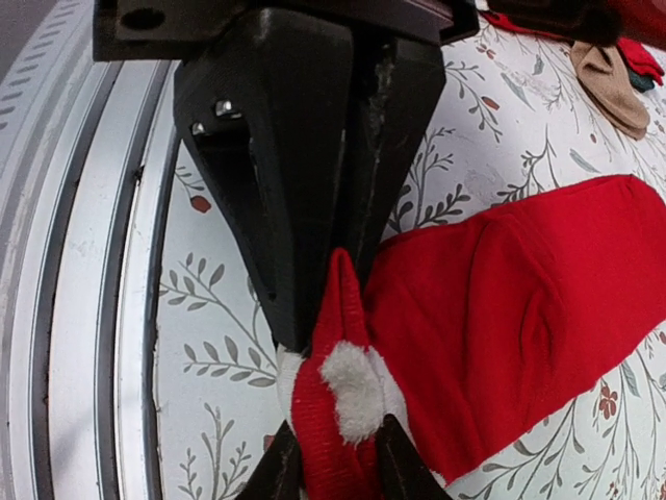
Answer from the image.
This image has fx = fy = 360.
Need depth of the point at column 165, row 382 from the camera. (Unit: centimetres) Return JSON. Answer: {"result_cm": 9.9}
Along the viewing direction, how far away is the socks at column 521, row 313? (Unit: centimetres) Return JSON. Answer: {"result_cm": 11.6}
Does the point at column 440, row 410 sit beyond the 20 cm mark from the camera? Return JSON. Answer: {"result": false}
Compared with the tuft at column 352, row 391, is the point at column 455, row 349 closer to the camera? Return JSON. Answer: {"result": false}
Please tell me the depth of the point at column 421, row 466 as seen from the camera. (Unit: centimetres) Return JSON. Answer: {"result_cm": 6.5}
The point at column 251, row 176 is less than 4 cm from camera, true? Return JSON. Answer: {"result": false}
